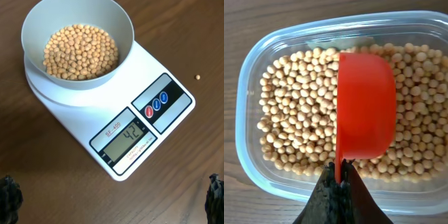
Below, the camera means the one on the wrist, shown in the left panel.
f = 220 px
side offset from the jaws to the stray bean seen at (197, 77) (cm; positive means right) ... +12.1
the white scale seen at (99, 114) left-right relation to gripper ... left
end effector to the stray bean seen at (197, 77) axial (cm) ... 24.7
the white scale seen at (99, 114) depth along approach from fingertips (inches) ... 6.9
